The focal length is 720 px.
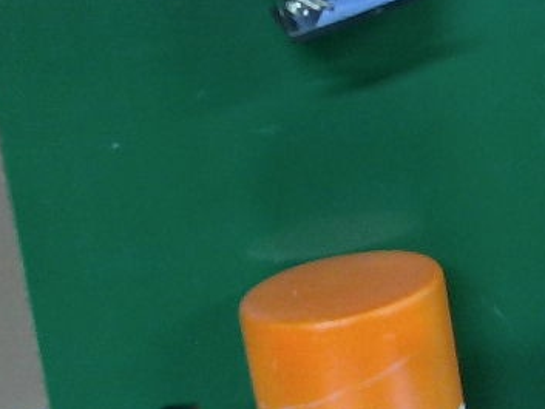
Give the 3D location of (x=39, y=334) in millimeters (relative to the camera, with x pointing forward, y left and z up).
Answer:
(182, 55, -31)

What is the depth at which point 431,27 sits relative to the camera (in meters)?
0.162

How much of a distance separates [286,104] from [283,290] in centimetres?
4.3

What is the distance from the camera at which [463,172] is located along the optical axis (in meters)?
0.169

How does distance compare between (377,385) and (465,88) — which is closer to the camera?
(377,385)

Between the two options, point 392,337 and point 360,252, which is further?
point 360,252

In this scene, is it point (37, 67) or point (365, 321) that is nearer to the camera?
point (365, 321)

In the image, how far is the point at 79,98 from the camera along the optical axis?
0.170 m

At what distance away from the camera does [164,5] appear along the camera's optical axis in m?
0.165

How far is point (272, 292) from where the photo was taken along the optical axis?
0.160 m

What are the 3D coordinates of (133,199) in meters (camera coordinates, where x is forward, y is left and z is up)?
(0.175, 0.032, 0.001)

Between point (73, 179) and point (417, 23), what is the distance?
0.088m

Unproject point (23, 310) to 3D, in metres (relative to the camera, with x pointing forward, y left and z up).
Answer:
(0.259, 0.084, -0.036)

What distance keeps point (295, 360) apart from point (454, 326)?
0.173 ft

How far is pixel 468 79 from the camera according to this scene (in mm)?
164

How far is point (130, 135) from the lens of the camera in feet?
0.563

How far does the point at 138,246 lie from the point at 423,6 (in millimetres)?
88

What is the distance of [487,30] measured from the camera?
0.531 ft

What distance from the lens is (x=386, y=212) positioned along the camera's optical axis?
17.2 cm

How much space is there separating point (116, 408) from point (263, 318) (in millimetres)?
59
